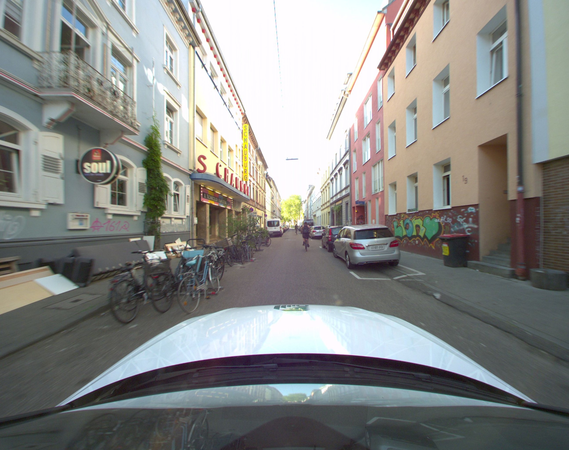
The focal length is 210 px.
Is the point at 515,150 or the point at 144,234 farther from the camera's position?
the point at 144,234

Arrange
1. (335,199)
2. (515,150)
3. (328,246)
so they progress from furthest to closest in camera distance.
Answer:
(335,199), (328,246), (515,150)

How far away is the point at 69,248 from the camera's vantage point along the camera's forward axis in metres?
5.60

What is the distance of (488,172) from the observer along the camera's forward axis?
6.62 meters

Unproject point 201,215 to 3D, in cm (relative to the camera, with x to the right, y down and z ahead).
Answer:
(-594, -60, 1461)

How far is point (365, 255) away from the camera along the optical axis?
715cm

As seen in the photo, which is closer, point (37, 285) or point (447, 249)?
point (37, 285)

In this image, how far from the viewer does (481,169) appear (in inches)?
260

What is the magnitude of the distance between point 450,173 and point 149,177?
11.7 m

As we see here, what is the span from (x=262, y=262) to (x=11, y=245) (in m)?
6.55

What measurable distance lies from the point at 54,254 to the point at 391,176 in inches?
557

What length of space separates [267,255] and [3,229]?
8.26m

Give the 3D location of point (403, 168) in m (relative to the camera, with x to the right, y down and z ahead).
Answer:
(5.94, -2.82, 10.97)

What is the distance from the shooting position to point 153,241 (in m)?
8.37

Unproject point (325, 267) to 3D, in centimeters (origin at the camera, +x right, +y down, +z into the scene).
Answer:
(133, 157, 773)

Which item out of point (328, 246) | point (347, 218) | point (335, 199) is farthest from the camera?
point (335, 199)

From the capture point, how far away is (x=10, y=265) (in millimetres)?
4401

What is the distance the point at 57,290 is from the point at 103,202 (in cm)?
303

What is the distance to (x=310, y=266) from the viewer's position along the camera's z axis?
25.7 ft

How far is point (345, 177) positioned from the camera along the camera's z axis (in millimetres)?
23919

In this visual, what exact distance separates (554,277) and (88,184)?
11829 mm

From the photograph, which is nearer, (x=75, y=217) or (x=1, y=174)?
(x=1, y=174)

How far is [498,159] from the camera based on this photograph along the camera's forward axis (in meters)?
6.58
